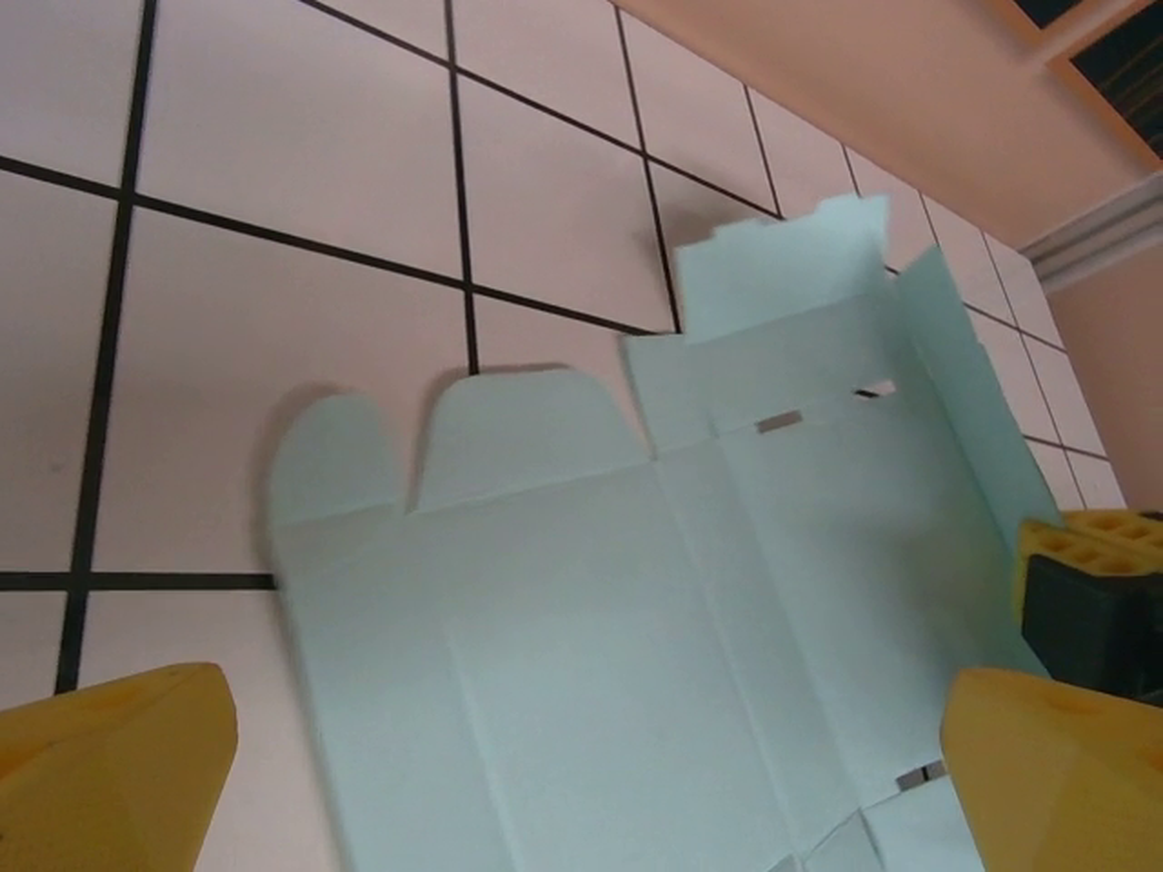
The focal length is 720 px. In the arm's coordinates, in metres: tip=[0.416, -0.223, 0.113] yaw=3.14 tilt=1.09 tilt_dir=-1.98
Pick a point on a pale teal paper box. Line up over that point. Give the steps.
Pale teal paper box: pixel (607, 654)
Where the gripper would land: (320, 752)
Gap right in the image ≈ 0.085 m
Gap up in the image ≈ 0.033 m
Image right, in the arm's axes = (cos(yaw), sin(yaw)) = (cos(3.14), sin(3.14)) = (-1.000, 0.002)
Image up, in the arm's axes = (-sin(yaw), cos(yaw)) = (-0.002, -1.000)
Move = gap right · image right + gap up · image up = 0.085 · (-1.000, 0.002) + 0.033 · (-0.002, -1.000) = (-0.085, -0.033) m
Target = tip + move = (0.416, -0.223) + (-0.085, -0.033) = (0.331, -0.256) m
Length of the move = √((-0.085)² + (-0.033)²) = 0.091 m
Lined up before moving (within 0.02 m)? 0.091 ≥ 0.02, so no
